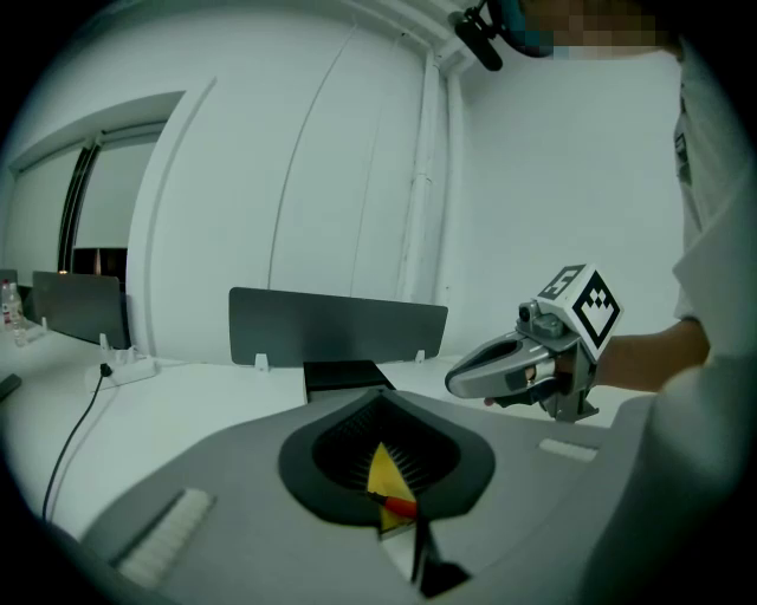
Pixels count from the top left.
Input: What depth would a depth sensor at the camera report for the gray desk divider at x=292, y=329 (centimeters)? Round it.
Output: 51
